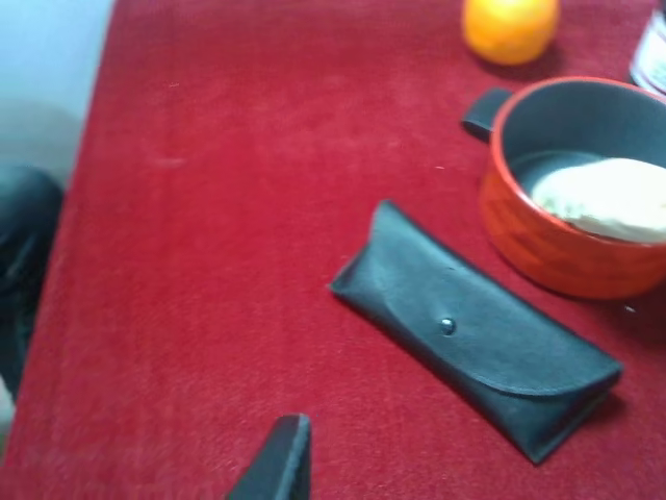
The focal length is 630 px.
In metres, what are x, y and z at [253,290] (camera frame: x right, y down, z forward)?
(-0.057, 0.025, 0.419)

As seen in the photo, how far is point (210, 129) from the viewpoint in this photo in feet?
1.66

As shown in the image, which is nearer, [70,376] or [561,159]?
[70,376]

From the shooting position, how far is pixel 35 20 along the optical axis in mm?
579

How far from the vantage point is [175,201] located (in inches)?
18.17

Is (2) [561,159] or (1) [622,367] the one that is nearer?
(1) [622,367]

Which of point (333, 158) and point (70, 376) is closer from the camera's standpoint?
point (70, 376)

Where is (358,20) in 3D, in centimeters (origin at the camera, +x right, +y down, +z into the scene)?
(1.8, -21.7, 59.5)

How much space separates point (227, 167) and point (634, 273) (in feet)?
0.96

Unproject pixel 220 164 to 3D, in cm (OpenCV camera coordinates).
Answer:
(-9.1, -6.8, 48.4)

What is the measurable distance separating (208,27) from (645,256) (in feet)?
1.38

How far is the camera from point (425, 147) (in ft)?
1.64

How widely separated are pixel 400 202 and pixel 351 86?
0.435ft

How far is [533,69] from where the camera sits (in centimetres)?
55.6

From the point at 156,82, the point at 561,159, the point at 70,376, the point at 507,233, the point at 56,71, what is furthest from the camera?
the point at 56,71

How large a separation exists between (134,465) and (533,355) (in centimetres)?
22.9

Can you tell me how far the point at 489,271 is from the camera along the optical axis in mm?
434

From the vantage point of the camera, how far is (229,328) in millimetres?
402

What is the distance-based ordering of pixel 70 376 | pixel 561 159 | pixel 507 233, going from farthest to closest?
pixel 561 159 → pixel 507 233 → pixel 70 376

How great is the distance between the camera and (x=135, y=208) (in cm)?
45.6

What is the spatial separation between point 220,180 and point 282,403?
0.18 metres

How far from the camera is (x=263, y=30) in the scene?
1.911 ft

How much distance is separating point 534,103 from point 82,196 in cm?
33.0
